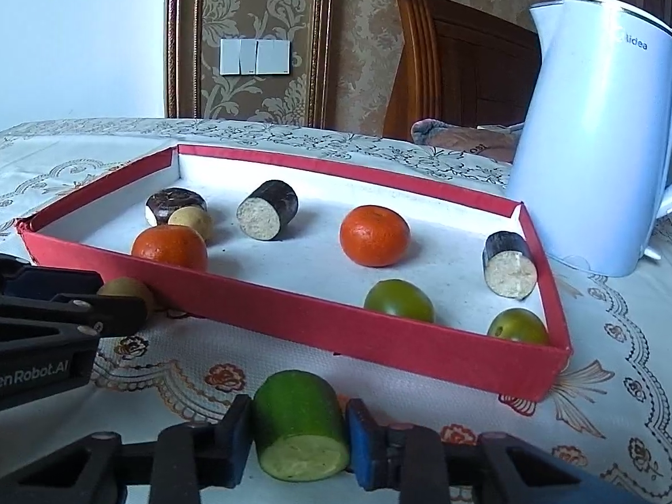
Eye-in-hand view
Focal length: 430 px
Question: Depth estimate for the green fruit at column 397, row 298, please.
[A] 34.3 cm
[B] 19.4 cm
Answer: [B] 19.4 cm

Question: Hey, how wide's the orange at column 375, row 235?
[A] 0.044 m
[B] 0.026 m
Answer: [A] 0.044 m

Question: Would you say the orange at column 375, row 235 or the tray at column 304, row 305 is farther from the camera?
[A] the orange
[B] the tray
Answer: [A] the orange

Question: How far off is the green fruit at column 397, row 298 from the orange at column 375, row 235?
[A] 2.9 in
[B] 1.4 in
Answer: [A] 2.9 in

